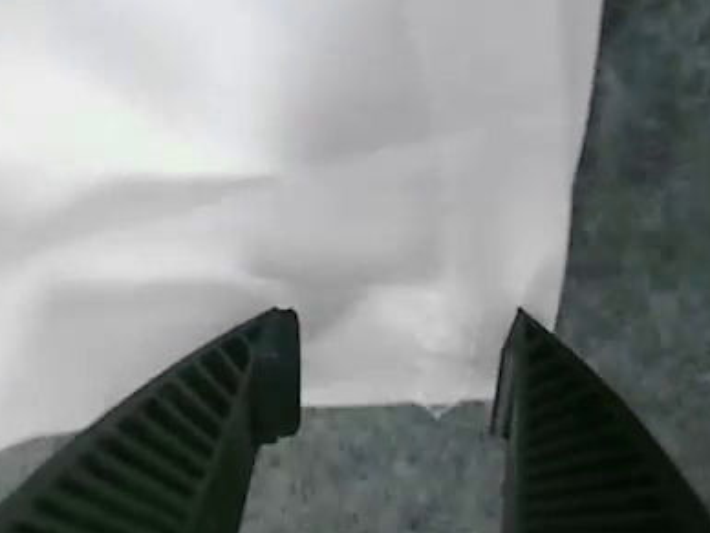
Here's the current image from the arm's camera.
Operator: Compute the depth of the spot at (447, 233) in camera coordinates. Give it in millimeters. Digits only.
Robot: 120
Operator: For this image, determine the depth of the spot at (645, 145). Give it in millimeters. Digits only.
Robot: 115
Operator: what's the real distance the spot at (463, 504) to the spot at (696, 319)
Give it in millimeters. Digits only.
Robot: 59
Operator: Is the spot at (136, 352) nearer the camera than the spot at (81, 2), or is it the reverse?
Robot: spot at (81, 2)
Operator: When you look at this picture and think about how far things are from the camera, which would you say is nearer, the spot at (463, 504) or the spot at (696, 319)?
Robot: spot at (696, 319)
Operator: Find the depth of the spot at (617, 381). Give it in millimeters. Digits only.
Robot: 143
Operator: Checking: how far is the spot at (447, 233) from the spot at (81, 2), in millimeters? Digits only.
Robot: 59
